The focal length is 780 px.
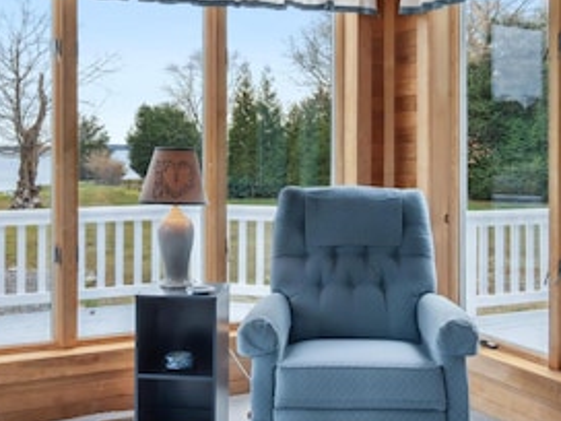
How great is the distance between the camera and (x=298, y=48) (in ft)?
14.0

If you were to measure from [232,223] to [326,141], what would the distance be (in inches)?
28.3

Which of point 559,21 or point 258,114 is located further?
point 258,114

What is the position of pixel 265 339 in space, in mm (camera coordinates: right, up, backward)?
(-58, -471, -2928)

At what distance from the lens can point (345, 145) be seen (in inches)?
172

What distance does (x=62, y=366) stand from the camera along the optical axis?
3.71m

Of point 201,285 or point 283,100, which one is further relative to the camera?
point 283,100

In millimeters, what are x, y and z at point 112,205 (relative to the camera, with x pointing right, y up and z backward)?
(-861, 31, -3982)

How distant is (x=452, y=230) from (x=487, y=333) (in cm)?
54

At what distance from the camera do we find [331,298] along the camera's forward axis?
11.2 feet

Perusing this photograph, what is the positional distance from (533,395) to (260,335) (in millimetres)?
1338

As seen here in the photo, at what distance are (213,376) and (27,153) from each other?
4.60 ft

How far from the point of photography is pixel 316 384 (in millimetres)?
2878

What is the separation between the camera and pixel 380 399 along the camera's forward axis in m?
2.85

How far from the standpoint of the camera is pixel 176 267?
3413 millimetres

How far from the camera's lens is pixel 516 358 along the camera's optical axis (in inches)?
145

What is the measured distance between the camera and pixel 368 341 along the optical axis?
325 centimetres

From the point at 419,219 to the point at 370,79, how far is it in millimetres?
1122

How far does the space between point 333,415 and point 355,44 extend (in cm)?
219

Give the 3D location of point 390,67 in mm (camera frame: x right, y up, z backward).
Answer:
(618, 808, -4320)

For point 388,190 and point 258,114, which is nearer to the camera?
point 388,190
